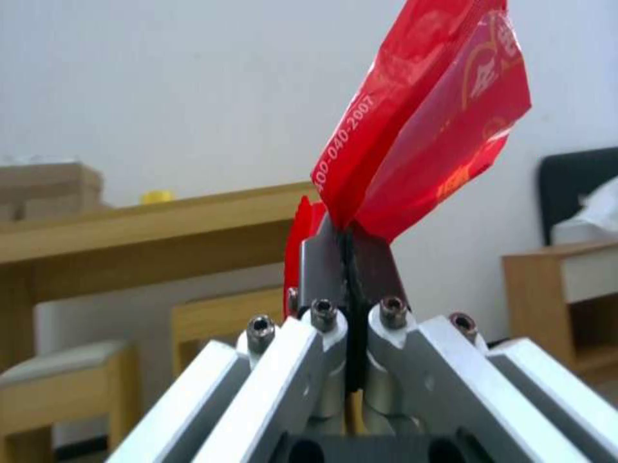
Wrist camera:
What is the range offset of pixel x=239, y=177 behind pixel x=196, y=223? Reply in plain English.
=> Depth difference is 1.9ft.
Give me the depth of pixel x=54, y=105. Reply in plain English.
=> About 5.3ft.
If you measured straight from pixel x=251, y=178 to pixel x=54, y=105 with a ruler, what would you get? Reply in plain English.
=> About 3.4ft apart.
What's the depth of pixel x=41, y=299 in this frame? Reply in plain English.
=> It's about 4.7ft away.
